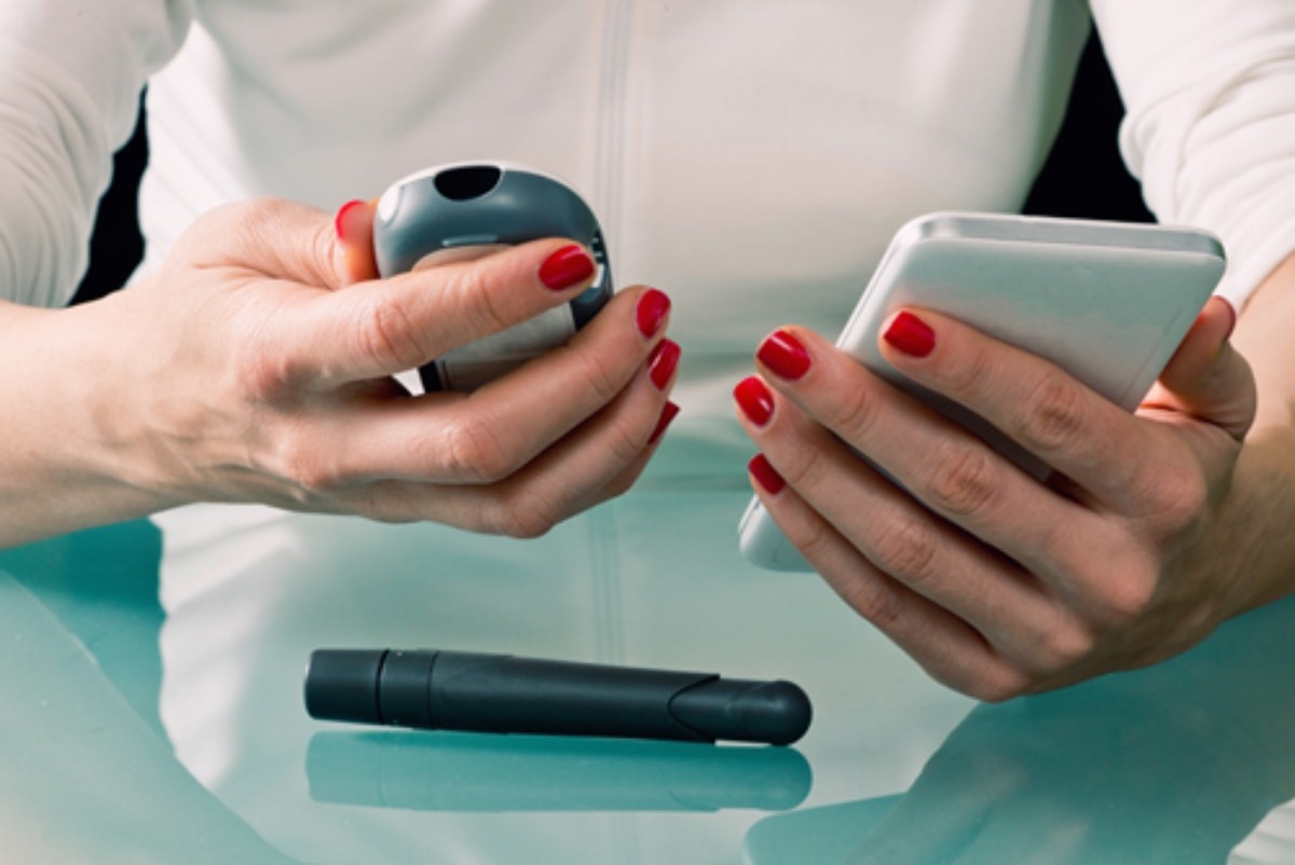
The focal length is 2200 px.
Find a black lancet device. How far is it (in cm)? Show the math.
Pixel: (546, 696)
Opposite edges: (305, 680), (810, 715)
Apparent size = sqrt((810 - 305)^2 + (715 - 680)^2) = 506 px
Actual size: about 10.9 cm
Distance from the camera = focal length * actual size / apparent size = 2200 * 10.9 / 506 = 47.4 cm
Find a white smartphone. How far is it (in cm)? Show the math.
Pixel: (1030, 310)
Opposite edges: (743, 516), (1212, 236)
Apparent size = sqrt((1212 - 743)^2 + (516 - 236)^2) = 546 px
Actual size: about 10.9 cm
Distance from the camera = focal length * actual size / apparent size = 2200 * 10.9 / 546 = 43.9 cm
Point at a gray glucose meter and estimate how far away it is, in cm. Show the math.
Pixel: (477, 227)
Opposite edges: (430, 169), (555, 346)
Apparent size = sqrt((555 - 430)^2 + (346 - 169)^2) = 217 px
Actual size: about 4.5 cm
Distance from the camera = focal length * actual size / apparent size = 2200 * 4.5 / 217 = 45.6 cm
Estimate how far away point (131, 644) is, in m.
0.534
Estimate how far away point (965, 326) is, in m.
0.446
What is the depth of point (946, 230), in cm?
42.9
